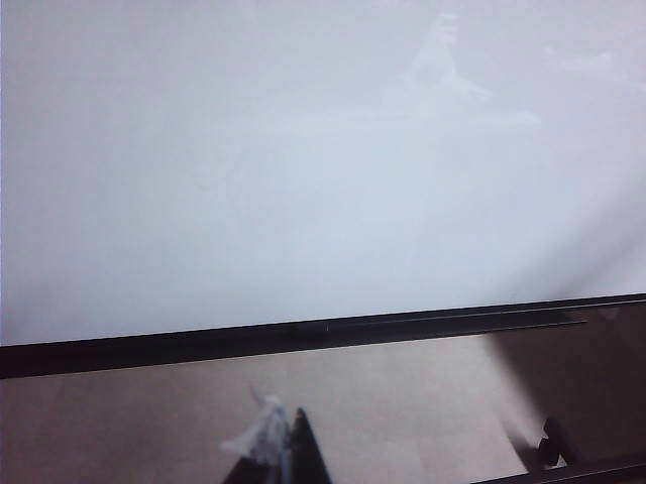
Relative to the camera, the surface at (299,78) sits at a depth of 13.1 inches.
Measured point to point, the surface at (551,173) and the surface at (315,27) are 9.9 inches apart.
The surface at (536,133) has a depth from the camera of 15.6 inches.
From the camera's viewpoint, the farther of the surface at (502,346) and the surface at (551,173) is the surface at (502,346).
